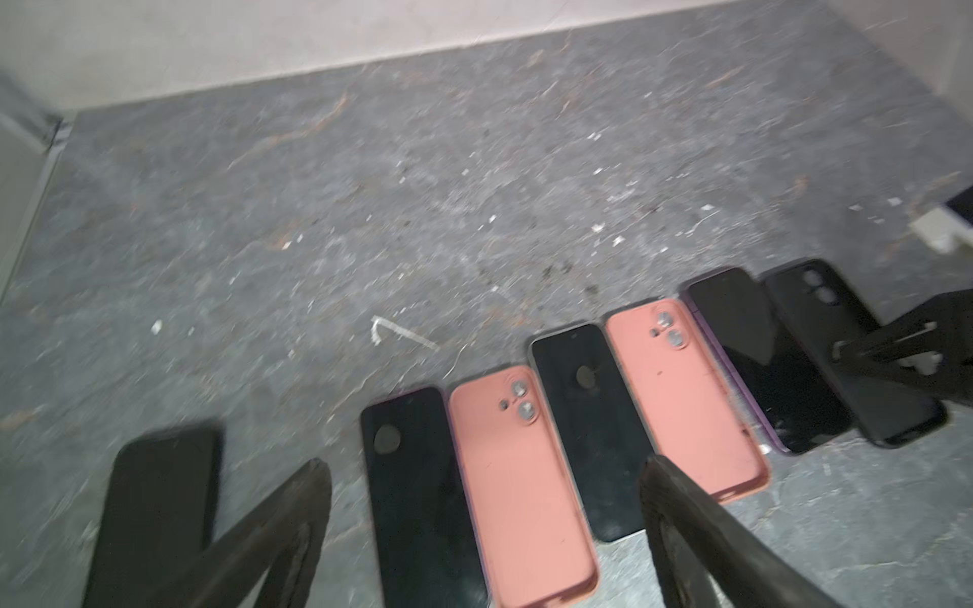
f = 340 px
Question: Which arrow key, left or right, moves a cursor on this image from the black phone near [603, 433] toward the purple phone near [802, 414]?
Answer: right

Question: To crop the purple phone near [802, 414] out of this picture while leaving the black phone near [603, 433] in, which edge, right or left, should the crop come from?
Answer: right

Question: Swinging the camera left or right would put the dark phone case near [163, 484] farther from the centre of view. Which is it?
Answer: right

